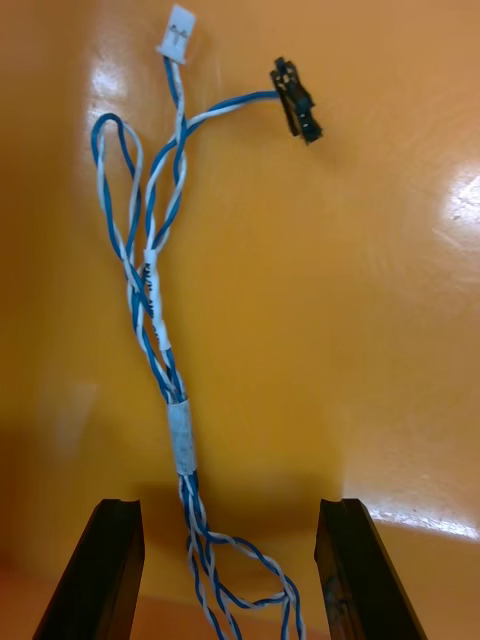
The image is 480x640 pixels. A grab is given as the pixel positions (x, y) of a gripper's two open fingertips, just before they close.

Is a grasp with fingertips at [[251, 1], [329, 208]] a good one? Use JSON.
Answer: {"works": true}

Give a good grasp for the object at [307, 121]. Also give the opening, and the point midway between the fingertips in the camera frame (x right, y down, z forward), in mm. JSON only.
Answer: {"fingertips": [[225, 139], [355, 84]], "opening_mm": 28, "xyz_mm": [12, -42, 79]}

